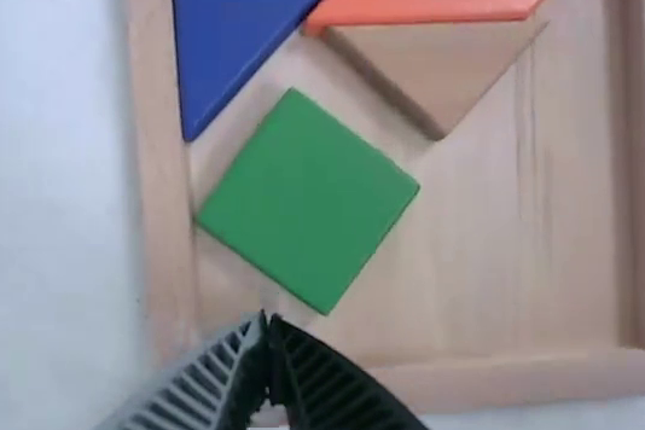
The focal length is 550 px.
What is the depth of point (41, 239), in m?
0.12
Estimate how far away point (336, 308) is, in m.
0.12
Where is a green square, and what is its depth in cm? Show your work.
Location: (307, 201)
Opposite edges: (258, 268), (355, 134)
Size in pixels = √((355 - 258)² + (268 - 134)²) = 165 px
Real size ≈ 3.5 cm
Distance = focal length · real size / size in pixels = 550 · 3.5 / 165 = 11.7 cm
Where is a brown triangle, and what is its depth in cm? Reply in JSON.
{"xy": [434, 68], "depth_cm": 11.7}
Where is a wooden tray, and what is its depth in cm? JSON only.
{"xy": [524, 283], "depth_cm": 12.5}
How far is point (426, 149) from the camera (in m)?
0.12
